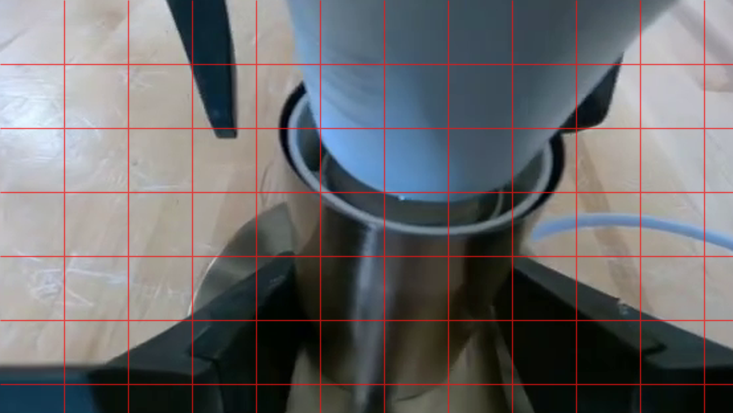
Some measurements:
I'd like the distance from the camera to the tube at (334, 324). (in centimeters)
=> 9.0 cm.
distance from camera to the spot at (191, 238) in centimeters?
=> 14.1 cm.
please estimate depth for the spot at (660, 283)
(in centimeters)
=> 14.2 cm.
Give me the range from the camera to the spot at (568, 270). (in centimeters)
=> 14.3 cm.
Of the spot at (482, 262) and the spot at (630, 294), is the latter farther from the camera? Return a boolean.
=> True
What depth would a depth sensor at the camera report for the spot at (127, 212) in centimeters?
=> 14.6 cm.
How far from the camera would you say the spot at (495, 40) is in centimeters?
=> 4.2 cm.
